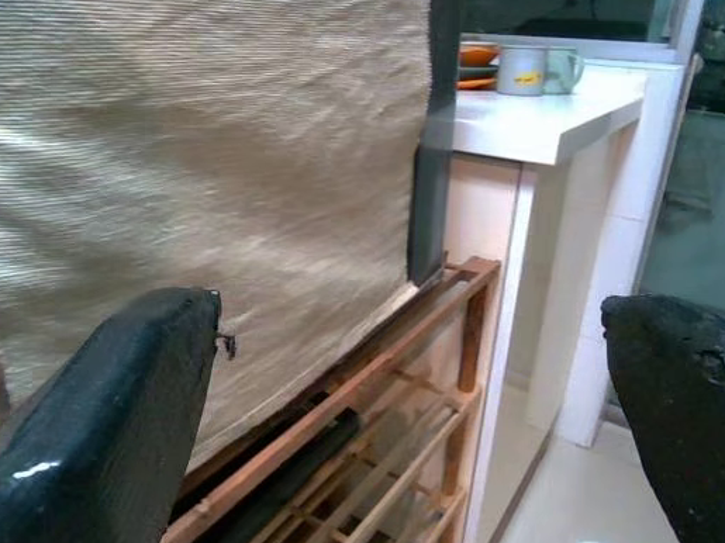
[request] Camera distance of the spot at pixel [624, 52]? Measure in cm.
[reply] ~98.3 centimetres
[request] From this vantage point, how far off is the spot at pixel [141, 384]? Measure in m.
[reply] ~0.068 metres
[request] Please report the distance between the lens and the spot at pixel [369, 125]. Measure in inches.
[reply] ~15.4 inches
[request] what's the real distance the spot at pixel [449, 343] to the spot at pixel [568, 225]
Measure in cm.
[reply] ~26.8 centimetres
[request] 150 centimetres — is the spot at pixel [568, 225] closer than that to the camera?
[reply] yes
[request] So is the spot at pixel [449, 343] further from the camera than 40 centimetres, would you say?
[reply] yes
